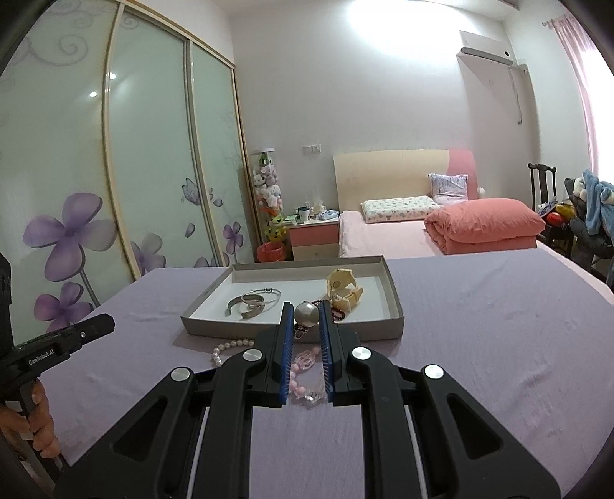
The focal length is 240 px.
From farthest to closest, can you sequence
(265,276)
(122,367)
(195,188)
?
(195,188) → (265,276) → (122,367)

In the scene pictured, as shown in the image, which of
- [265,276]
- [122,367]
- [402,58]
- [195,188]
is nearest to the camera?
[122,367]

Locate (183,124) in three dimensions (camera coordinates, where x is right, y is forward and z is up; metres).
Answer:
(-0.856, 1.321, 0.864)

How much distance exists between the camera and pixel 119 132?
78.9cm

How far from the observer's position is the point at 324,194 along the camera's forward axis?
2.316m

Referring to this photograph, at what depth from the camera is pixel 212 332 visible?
32.0cm

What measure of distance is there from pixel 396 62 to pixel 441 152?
3.441 ft

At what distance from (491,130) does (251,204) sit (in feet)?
9.245

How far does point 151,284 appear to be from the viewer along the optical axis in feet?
1.819

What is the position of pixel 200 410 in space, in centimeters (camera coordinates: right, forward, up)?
(-3.6, 6.1, -5.5)

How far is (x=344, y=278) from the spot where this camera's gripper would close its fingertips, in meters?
0.285

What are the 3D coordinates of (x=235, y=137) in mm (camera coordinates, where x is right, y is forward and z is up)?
(-708, 2105, 1109)

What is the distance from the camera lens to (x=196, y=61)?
4.261 feet

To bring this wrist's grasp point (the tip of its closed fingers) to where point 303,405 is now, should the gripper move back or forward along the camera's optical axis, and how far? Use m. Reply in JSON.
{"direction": "forward", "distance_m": 0.075}

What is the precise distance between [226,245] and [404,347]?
5.825 ft

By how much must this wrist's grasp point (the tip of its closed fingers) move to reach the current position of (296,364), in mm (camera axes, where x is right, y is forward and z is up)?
(-14, 124, -98)

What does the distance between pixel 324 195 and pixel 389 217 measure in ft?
2.514

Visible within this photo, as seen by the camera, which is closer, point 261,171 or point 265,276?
point 265,276

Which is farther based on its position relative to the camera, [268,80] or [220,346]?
[268,80]

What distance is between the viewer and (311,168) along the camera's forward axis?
7.387 feet

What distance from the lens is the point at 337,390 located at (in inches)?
2.55

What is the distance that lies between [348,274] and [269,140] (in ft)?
7.188

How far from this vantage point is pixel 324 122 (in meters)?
2.078

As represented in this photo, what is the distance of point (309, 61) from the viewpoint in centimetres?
186.6

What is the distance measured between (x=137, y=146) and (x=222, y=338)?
3.940 feet

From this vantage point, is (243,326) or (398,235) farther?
(398,235)

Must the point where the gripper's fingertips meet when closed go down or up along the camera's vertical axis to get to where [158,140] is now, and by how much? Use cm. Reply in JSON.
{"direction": "up", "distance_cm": 68.3}
